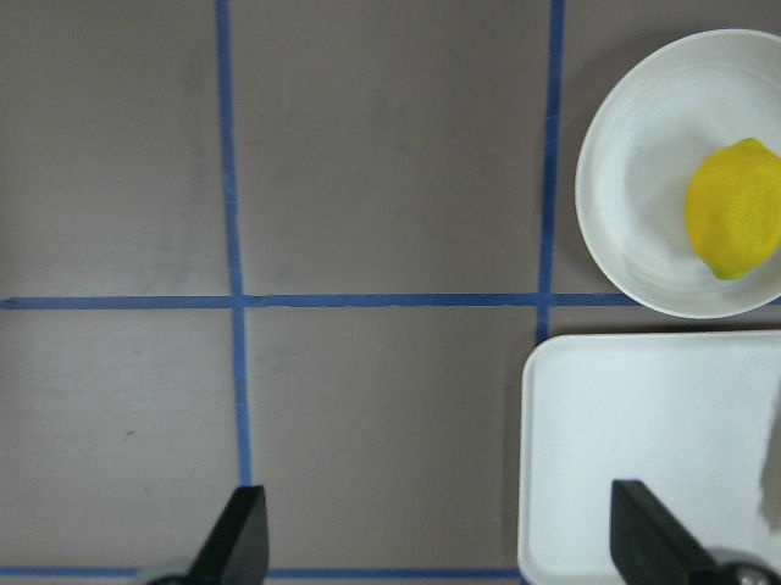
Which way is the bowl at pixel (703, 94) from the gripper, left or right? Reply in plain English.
Easy: right.
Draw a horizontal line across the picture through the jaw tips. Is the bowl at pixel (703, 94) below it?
No.
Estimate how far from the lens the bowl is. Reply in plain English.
Maybe 41.0 centimetres.
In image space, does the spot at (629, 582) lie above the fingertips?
No.
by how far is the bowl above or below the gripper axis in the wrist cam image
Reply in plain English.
17.3 centimetres up in the tool frame.
